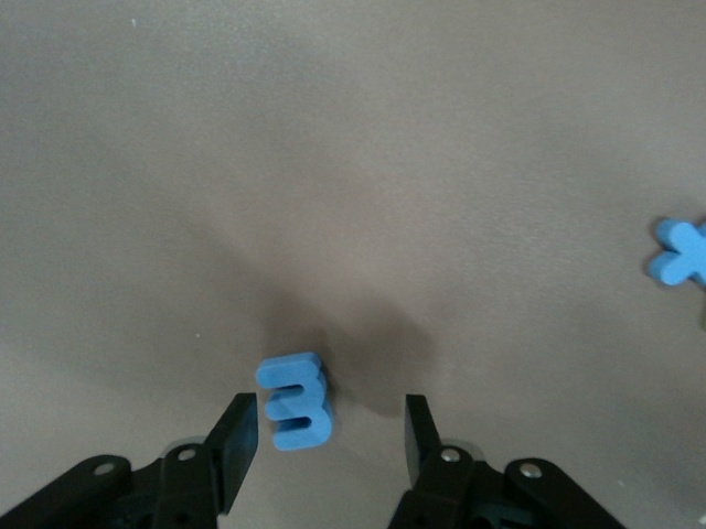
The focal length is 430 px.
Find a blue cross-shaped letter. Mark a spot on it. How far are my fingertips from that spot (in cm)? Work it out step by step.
Where the fingertips would meet: at (329, 430), depth: about 16.4 cm
Blue cross-shaped letter: at (682, 263), depth: about 14.6 cm
Forward = object depth - fingertip depth = 14.6 - 16.4 = -1.8 cm
Right of the fingertips: about 12.2 cm
Down from the fingertips: about -6.4 cm
Total distance = sqrt(forward^2 + right^2 + down^2) = sqrt((-1.8)^2 + 12.2^2 + (-6.4)^2) = 13.9 cm
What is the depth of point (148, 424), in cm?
17.0
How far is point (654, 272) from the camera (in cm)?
15.1
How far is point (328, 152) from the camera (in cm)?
14.6
